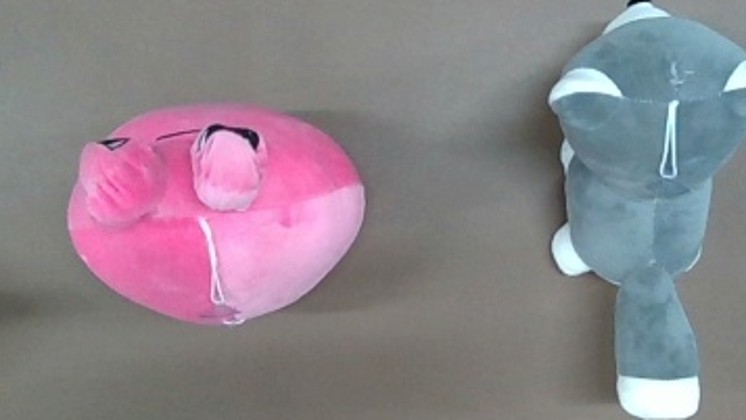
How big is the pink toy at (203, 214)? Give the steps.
True size ≈ 18.2 cm
Endpoints: (70, 214), (362, 214)
Size in the image = 362 − 70 = 292 px
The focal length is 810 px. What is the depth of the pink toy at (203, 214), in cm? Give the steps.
Distance = focal length × true size / size in the image = 810 × 18.2 / 292 = 50.5 cm
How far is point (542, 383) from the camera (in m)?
0.629
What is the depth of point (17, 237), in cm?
62.3
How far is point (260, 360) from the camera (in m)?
0.627
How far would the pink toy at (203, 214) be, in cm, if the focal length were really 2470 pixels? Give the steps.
Distance = focal length × true size / size in the image = 2470 × 18.2 / 292 = 154.0 cm
